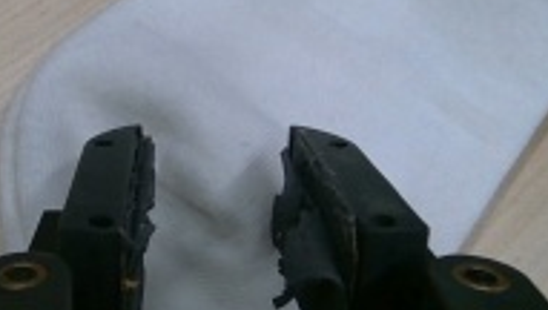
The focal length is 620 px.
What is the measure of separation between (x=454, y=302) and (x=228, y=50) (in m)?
0.074

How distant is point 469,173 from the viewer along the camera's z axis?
133 mm

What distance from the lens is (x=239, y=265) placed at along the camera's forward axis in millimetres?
99

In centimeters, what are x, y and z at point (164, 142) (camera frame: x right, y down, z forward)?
(-1.9, -0.2, 10.7)

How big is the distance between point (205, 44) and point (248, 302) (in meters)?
0.054

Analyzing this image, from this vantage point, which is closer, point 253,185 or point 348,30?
point 253,185

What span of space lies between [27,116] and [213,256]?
0.041 metres

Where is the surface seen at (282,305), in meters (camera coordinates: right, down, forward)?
(0.001, 0.022, 0.092)

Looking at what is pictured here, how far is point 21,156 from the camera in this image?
0.330 ft

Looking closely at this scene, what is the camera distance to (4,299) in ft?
0.201

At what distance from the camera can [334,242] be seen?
3.18 inches

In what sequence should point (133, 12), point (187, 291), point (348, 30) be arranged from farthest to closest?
point (348, 30), point (133, 12), point (187, 291)

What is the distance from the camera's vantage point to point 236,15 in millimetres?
133

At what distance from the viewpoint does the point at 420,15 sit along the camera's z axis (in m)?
0.152

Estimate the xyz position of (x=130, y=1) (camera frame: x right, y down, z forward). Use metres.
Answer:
(-0.029, -0.031, 0.124)

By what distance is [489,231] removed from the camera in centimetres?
13.1

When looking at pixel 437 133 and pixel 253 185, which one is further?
pixel 437 133

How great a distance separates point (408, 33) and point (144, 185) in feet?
0.271

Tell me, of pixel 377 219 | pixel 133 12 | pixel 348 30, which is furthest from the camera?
pixel 348 30

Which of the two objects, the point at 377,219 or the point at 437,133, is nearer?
the point at 377,219

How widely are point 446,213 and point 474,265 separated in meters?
0.054

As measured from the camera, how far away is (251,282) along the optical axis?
0.325ft

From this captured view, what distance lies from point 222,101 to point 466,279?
0.058m
